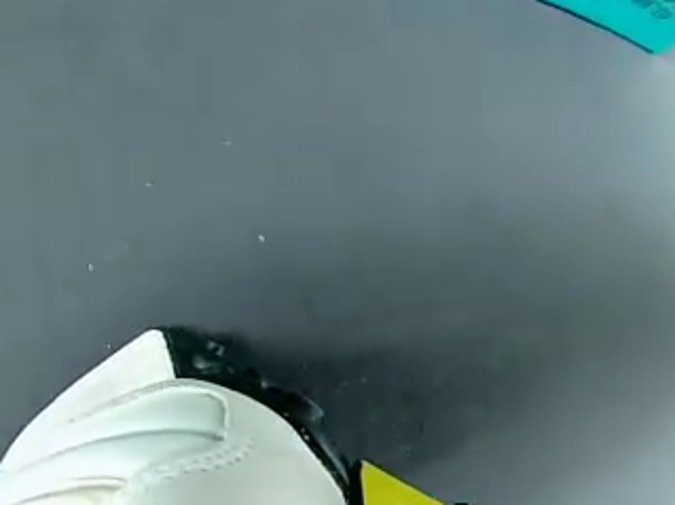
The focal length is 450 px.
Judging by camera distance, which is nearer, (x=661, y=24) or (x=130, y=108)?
(x=130, y=108)

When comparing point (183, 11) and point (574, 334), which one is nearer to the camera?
point (183, 11)

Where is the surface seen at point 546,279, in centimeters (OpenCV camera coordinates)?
(11.6, 1.3, 22.8)

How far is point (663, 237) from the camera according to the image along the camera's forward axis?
0.298m

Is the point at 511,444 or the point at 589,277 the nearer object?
the point at 511,444

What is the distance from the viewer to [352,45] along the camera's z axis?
0.673ft

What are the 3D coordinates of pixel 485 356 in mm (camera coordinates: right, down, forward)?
(72, 49, 203)

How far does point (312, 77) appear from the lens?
193 millimetres

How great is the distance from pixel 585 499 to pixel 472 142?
0.231m

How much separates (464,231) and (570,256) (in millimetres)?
83

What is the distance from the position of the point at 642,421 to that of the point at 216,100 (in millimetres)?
341

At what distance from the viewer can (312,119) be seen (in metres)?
0.189

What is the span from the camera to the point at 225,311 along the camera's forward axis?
0.161 metres

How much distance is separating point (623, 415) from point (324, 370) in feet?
0.734

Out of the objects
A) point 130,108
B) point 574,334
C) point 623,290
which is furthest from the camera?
point 623,290

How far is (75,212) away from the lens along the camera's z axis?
0.478 feet

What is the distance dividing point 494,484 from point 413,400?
7.2cm

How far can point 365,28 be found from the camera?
210mm

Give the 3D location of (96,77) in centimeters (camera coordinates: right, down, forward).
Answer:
(-9.9, -7.6, 15.6)

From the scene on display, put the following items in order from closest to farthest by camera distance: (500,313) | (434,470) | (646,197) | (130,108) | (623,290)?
(130,108) → (434,470) → (500,313) → (623,290) → (646,197)

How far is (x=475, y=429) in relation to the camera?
194mm

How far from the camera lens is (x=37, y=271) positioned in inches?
5.38

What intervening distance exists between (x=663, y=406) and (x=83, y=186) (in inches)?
15.93
